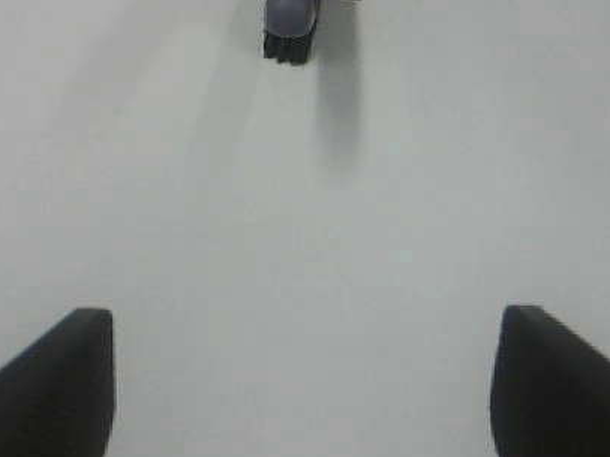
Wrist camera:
Query: Estimate the camera's range to the point at (486, 140). Reply in plain English.
Result: The picture puts the point at (486, 140) at a depth of 20.9in.
Query: Is the gap between the camera and the point at (559, 297) smaller than 7in? Write 1 for yes and 0 for no.
Result: 0
Query: Estimate the camera's range to the point at (179, 156). Reply in plain English.
Result: The distance between the camera and the point at (179, 156) comes out to 19.5in.
Query: What's the distance between the point at (559, 297) and the point at (558, 227)? Reply in plain English.
Result: The estimated distance from the point at (558, 227) to the point at (559, 297) is 2.2in.
Query: How much distance separates the camera from the point at (216, 297)? Reply in plain English.
Result: The point at (216, 297) has a depth from the camera of 16.9in.
Query: Tell me the distance between the camera and the point at (430, 336). Reply in plain English.
Result: The range from the camera to the point at (430, 336) is 16.7in.
